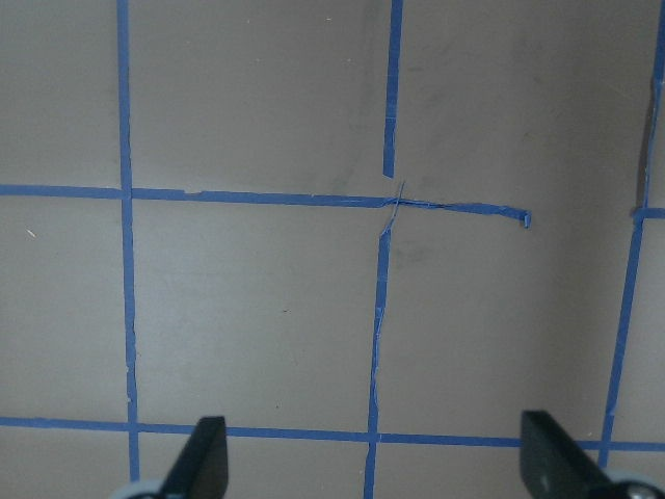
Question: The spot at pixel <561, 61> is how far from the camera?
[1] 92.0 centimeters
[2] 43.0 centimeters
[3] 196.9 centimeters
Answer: [2]

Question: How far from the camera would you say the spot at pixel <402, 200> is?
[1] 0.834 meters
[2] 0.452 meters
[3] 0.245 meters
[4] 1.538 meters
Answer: [2]

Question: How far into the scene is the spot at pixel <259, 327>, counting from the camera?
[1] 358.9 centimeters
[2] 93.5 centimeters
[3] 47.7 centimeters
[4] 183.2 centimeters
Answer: [3]

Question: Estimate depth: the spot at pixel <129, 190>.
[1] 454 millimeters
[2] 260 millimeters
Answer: [1]

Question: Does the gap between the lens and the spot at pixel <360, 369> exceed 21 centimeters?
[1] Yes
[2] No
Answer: [1]

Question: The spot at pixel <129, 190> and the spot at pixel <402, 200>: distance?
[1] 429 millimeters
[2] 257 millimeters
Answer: [2]

